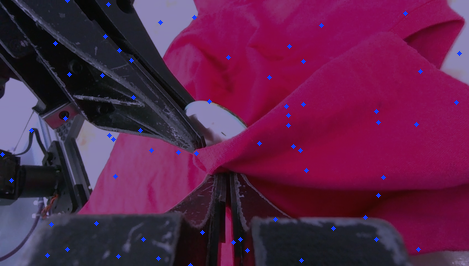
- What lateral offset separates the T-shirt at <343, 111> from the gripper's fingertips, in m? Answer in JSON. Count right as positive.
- {"right_m": 0.064}
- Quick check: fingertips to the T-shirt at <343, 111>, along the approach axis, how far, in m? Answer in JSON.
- {"estimate_m": 0.014}
